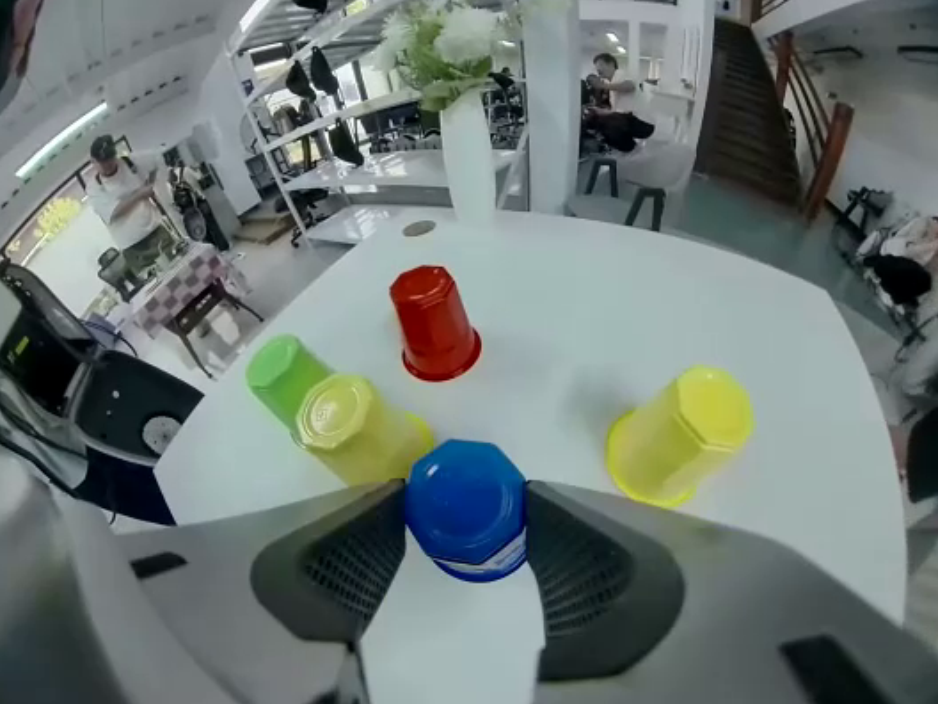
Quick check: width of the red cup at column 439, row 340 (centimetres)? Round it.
5
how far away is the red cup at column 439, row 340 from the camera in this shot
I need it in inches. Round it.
8
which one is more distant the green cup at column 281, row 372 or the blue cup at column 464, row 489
green cup
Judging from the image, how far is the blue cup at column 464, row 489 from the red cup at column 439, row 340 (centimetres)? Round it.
13
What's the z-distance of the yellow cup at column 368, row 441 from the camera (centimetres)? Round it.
13
